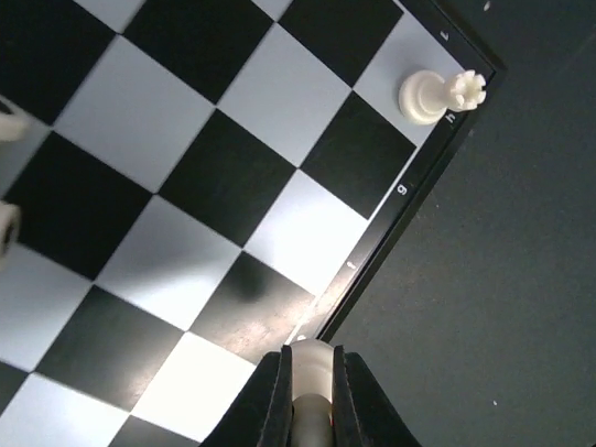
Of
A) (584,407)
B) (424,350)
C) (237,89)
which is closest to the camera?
(237,89)

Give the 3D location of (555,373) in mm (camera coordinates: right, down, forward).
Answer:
(133, 78, 217)

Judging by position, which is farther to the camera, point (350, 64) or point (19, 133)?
point (350, 64)

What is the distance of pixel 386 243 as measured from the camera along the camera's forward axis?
0.15m

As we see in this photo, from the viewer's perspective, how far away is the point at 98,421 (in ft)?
0.44

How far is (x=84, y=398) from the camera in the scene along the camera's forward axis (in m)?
0.13

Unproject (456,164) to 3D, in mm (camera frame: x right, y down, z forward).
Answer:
(66, -24, 176)

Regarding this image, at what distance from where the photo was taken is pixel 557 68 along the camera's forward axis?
0.602ft

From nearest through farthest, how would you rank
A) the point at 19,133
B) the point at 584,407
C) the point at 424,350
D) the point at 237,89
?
the point at 19,133 < the point at 237,89 < the point at 424,350 < the point at 584,407

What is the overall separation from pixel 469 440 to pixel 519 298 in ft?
0.24

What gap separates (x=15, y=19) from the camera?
0.364ft

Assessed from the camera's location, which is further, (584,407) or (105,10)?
(584,407)

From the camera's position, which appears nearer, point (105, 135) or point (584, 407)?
point (105, 135)

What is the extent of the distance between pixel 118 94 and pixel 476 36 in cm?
12.2

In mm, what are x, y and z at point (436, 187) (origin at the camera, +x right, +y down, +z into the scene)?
(57, -15, 176)

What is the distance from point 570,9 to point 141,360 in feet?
0.71

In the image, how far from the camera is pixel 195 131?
0.13 meters

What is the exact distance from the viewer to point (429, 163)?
0.15m

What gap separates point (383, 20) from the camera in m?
0.14

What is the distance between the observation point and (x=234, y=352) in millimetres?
144

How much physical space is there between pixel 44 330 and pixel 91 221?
3.5 centimetres

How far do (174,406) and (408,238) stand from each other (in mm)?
107
